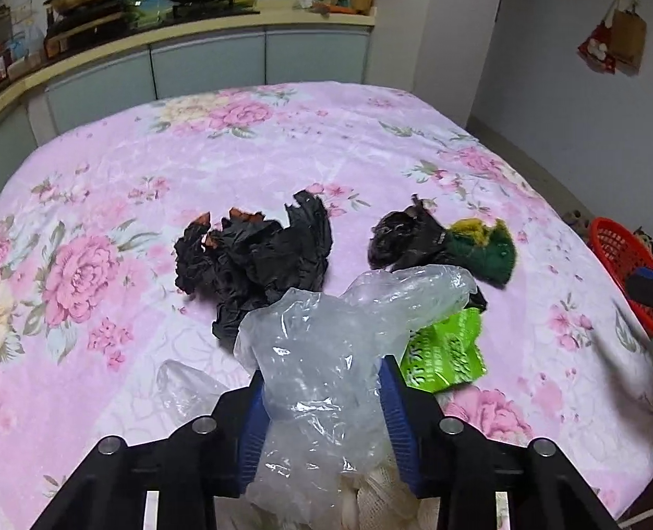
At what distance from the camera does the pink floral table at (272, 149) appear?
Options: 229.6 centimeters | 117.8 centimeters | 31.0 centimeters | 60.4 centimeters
31.0 centimeters

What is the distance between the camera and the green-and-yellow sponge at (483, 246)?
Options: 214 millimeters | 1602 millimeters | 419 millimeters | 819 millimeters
214 millimeters

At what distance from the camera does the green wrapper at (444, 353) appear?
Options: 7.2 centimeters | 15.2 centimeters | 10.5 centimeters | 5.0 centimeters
15.2 centimeters

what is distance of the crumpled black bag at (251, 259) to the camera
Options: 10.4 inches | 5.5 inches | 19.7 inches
5.5 inches

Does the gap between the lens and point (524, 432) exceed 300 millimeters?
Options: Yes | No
No

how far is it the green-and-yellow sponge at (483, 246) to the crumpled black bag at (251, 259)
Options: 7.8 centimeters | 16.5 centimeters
16.5 centimeters

